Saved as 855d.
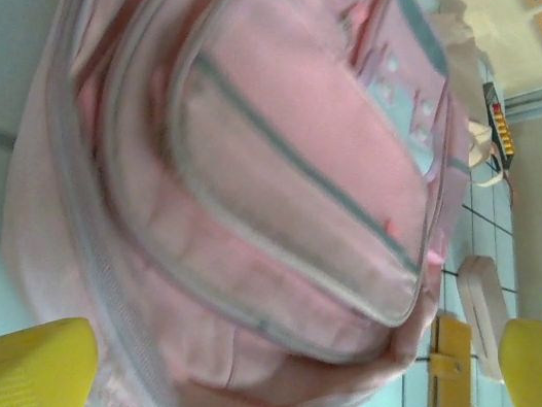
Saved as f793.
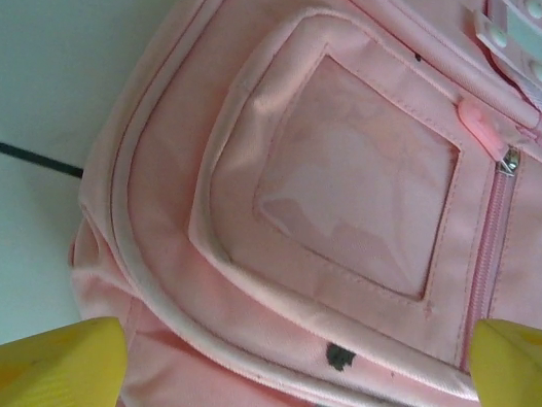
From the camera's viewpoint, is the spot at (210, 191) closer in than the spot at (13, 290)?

Yep

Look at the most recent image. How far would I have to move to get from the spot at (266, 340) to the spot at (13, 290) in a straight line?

93 mm

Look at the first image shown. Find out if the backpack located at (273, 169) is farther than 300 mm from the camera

Nope

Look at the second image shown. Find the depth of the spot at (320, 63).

It's 147 mm away.

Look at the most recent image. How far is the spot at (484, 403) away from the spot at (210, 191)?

Somewhere around 88 mm.

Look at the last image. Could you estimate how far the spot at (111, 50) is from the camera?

176 mm.

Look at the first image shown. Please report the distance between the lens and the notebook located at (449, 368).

Roughly 438 mm.

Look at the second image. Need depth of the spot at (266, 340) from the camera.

Maybe 130 mm.

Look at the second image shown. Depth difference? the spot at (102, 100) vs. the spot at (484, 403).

The gap is 85 mm.

